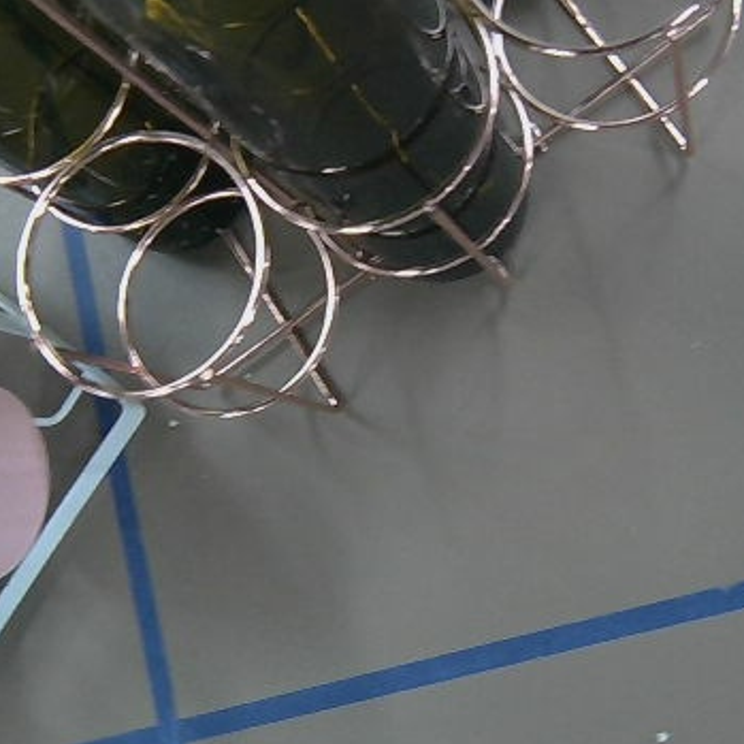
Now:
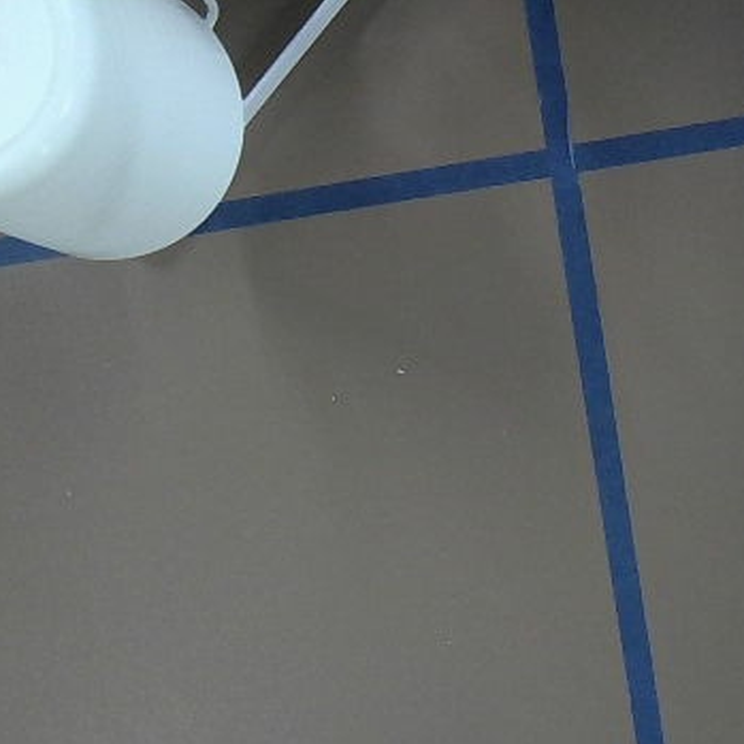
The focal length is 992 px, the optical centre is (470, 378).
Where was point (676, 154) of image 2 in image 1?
[257, 724]
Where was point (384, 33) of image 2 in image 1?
[38, 638]
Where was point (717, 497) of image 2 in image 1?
out of view
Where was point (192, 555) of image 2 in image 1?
out of view
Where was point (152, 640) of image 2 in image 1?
out of view
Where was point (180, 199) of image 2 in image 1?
out of view
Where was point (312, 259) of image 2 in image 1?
out of view
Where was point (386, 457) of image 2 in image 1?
out of view
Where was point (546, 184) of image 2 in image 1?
out of view
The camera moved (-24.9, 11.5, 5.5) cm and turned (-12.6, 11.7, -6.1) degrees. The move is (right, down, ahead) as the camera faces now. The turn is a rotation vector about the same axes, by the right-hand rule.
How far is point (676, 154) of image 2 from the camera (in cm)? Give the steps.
Match in image 1: (257, 724)
Lens distortion: small
With the camera's turn undone = (257, 724) rotated by (12.6, -11.7, 6.1) degrees = (23, 473)
Disparity in x = 23 - 676 = -653 px
Pixels from centre = 23 - 470 = -447 px
Depth = (focal length · move right - pixels from centre · move ahead) / disparity = (992 · (-24.9) - (-447) · 5.5) / (-653) = (-24700.8 - (-2458.5)) / (-653) = -22242.3 / (-653) = 34.1 cm
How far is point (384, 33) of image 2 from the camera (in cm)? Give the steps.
Match in image 1: (38, 638)
Lens distortion: small
With the camera's turn undone = (38, 638) rotated by (12.6, -11.7, 6.1) degrees = (-230, 369)
Disparity in x = -230 - 384 = -614 px
Pixels from centre = -230 - 470 = -700 px
Depth = (focal length · move right - pixels from centre · move ahead) / disparity = (992 · (-24.9) - (-700) · 5.5) / (-614) = (-24700.8 - (-3850)) / (-614) = -20850.8 / (-614) = 34.0 cm
